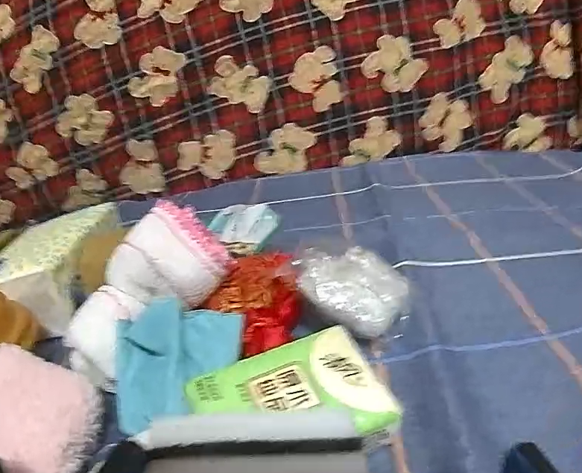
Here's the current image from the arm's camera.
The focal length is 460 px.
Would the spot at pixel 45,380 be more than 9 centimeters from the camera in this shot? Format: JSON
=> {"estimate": true}
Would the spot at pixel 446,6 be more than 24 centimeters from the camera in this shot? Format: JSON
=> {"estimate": true}
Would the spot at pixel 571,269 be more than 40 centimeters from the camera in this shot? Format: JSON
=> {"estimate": false}
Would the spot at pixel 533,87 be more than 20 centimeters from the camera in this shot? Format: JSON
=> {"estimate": true}
